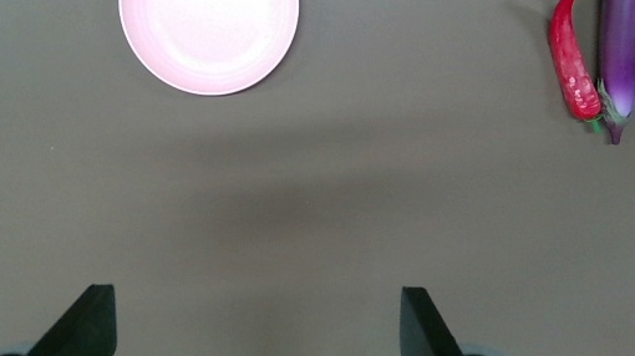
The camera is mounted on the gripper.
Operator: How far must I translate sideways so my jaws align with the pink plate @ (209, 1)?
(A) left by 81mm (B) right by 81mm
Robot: A
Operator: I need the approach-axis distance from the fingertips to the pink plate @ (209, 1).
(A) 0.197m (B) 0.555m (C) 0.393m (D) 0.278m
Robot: C
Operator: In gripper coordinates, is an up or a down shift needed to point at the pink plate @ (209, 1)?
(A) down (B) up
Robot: B
